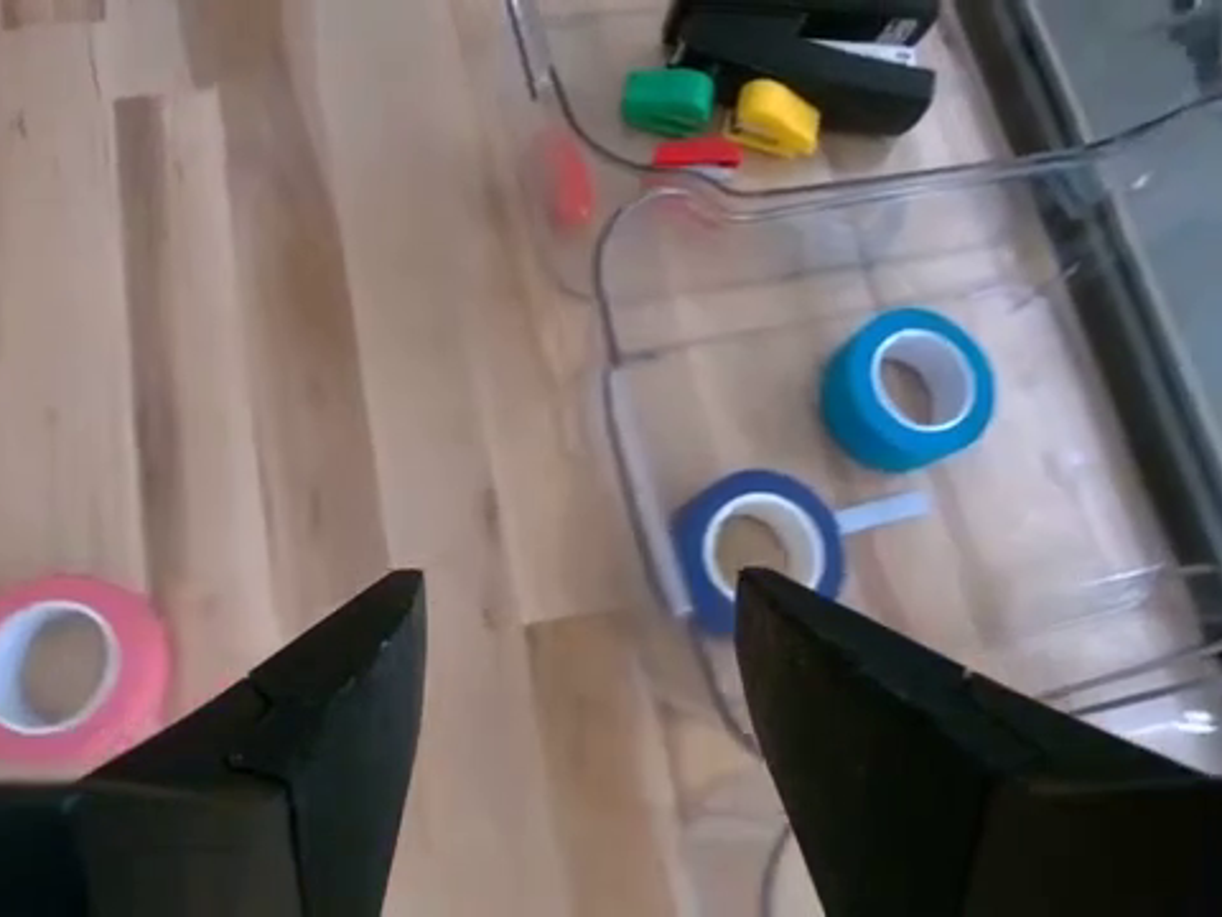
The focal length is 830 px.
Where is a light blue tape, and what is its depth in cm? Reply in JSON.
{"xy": [915, 340], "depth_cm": 33.2}
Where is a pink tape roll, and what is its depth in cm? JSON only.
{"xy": [110, 724], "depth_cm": 26.7}
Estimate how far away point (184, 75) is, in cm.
36.2
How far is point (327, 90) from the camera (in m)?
0.367
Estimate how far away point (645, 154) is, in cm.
37.4
